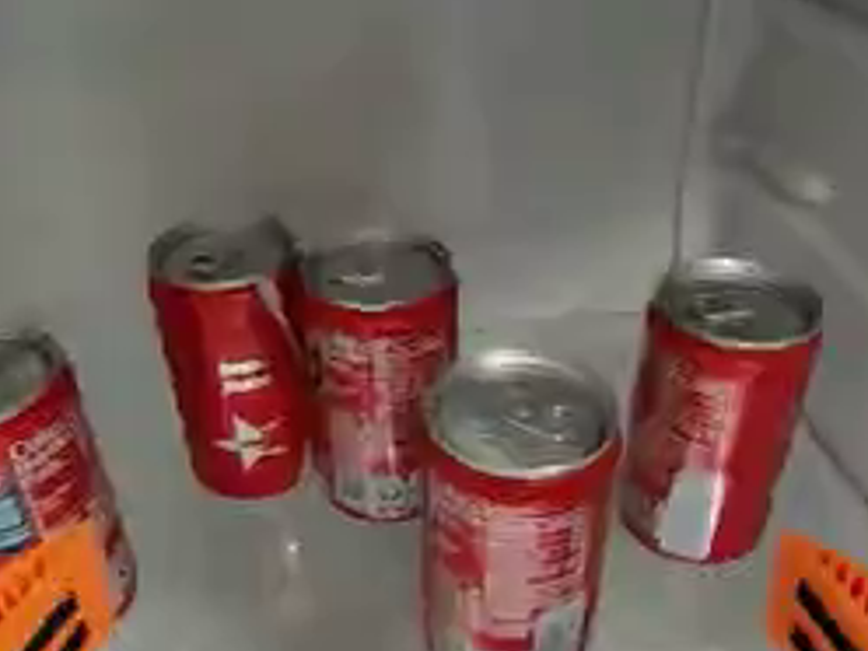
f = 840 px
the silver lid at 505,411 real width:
5 centimeters.
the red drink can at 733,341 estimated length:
11 centimeters.
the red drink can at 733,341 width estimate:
5 centimeters.
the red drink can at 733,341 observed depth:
26 centimeters.
